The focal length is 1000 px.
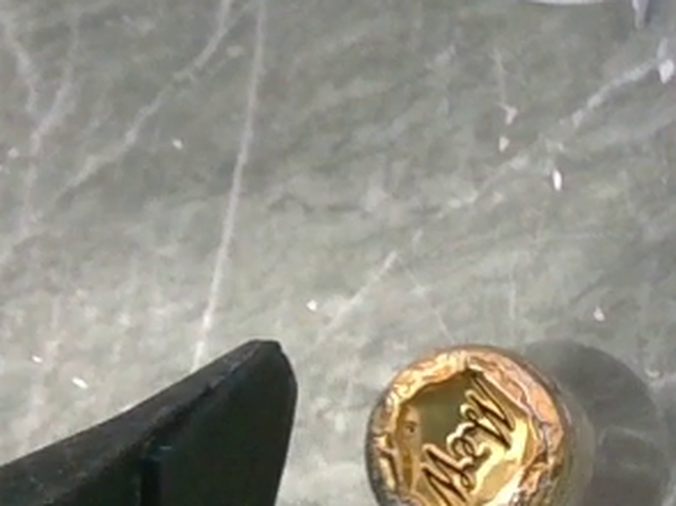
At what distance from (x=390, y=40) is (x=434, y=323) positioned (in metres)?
0.144

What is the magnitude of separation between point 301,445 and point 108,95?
20.3 centimetres

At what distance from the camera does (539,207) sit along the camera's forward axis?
460 millimetres

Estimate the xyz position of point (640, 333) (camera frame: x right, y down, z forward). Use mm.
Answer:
(137, 37, 436)

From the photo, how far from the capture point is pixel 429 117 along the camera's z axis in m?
0.484

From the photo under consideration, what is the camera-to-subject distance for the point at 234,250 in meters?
0.497

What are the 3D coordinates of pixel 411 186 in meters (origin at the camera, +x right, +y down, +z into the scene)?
(0.036, -0.032, 0.480)

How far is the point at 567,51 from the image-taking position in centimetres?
47.2

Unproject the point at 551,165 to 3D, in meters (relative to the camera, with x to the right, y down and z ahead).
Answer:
(0.101, -0.041, 0.463)

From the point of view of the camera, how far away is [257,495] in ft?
0.458

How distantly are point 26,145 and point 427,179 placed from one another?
8.04 inches

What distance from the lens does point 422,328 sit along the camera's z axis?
0.464 m

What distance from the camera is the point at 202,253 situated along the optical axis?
501 millimetres

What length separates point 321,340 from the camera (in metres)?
0.476

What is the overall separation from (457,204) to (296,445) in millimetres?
133

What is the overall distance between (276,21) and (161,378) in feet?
0.602

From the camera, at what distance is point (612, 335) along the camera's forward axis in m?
0.439
